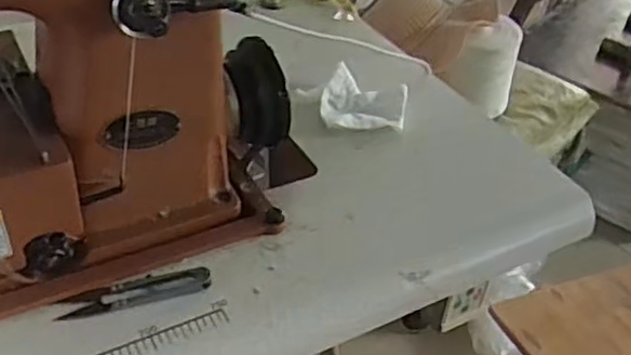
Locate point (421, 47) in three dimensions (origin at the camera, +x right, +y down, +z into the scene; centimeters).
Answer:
(18.2, -22.3, 113.8)

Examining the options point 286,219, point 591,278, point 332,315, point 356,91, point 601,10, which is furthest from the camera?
point 601,10

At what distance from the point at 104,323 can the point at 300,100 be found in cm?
30.8

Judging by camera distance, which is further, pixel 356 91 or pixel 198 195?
pixel 356 91

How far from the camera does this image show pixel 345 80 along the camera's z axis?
2.198ft

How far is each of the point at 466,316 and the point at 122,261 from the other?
14.68 inches

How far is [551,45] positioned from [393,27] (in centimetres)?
90.6

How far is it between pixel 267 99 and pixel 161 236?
5.36 inches

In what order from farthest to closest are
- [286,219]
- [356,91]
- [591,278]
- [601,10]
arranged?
[601,10] → [591,278] → [356,91] → [286,219]

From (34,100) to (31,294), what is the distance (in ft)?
0.429

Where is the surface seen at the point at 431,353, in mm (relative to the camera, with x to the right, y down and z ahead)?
(230, 348, 1318)

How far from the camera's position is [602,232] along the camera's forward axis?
5.553 feet

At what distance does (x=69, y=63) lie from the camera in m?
0.415

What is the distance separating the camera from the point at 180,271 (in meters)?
0.474

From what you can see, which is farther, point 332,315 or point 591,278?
point 591,278

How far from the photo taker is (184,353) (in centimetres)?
42.9

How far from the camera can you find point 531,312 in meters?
0.769

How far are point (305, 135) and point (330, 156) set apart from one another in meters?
0.034

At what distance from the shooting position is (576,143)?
1.367 meters

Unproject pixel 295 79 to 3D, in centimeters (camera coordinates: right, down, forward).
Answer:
(-2.1, -10.2, 69.7)

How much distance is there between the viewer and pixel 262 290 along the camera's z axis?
0.468 m

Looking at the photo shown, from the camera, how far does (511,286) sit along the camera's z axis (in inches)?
54.15

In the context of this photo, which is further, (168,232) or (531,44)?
(531,44)
